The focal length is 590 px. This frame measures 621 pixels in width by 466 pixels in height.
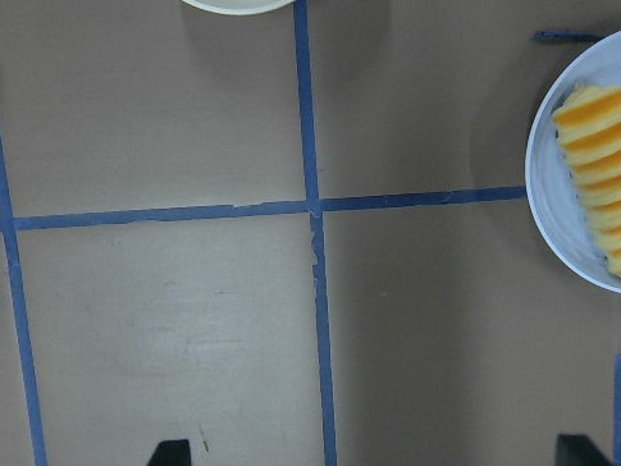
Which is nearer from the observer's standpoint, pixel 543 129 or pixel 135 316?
pixel 543 129

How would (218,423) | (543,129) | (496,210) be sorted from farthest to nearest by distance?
(218,423) > (496,210) > (543,129)

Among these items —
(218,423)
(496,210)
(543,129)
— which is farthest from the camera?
(218,423)

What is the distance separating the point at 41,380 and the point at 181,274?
0.482ft

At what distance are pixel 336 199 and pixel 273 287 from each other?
0.09 meters

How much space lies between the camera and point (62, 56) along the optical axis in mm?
449

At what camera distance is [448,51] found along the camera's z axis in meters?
0.44

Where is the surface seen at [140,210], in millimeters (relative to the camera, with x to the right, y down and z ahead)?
(-133, -17, 466)

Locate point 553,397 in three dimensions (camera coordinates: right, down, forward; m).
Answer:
(0.200, 0.135, 0.483)

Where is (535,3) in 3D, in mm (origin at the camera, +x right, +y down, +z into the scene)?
(167, -171, 438)

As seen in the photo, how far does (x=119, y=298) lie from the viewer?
0.48 metres

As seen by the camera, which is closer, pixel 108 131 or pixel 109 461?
pixel 108 131

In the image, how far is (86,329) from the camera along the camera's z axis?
1.579 feet

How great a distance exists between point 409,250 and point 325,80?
0.480 feet

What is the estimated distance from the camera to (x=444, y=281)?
47.0 centimetres

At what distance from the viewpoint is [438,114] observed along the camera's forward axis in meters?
0.45

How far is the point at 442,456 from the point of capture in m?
0.49

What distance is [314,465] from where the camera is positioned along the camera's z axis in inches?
19.51

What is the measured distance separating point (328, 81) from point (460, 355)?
242mm

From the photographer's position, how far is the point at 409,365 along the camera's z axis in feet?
1.58

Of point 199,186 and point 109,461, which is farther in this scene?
point 109,461

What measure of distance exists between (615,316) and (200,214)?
0.34 m

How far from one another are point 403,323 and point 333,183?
12.6cm
